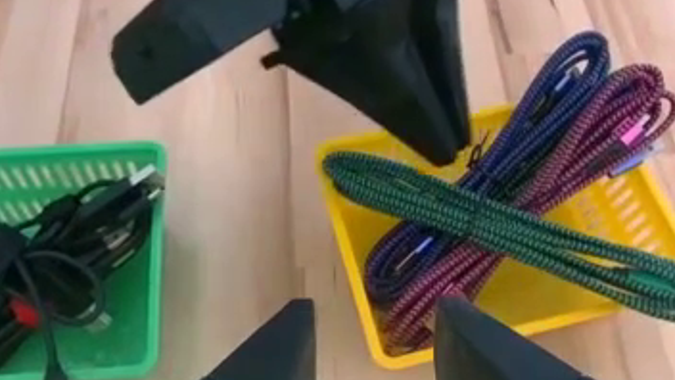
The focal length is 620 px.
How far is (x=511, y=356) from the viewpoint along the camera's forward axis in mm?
81

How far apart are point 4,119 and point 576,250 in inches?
12.90

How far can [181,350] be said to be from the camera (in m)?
0.30

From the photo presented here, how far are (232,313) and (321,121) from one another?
12.8 centimetres

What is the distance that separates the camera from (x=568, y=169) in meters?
0.28

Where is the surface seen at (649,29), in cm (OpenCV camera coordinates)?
(20.8, -10.7, 42.3)

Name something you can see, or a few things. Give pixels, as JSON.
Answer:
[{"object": "yellow basket", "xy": [520, 261]}]

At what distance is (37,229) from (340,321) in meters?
0.16

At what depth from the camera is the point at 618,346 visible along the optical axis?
312 mm

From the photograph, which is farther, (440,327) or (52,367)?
(52,367)

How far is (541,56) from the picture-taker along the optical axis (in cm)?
40.8

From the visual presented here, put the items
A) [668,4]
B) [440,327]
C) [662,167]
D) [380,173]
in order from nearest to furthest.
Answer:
[440,327] < [380,173] < [662,167] < [668,4]

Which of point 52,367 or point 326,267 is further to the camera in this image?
point 326,267

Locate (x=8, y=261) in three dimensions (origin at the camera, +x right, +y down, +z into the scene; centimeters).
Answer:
(-13.7, 3.0, 25.3)

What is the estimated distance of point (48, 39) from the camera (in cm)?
40.4

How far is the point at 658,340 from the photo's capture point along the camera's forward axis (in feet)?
1.03

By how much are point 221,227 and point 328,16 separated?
6.78 inches

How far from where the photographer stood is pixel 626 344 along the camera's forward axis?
31.3 cm
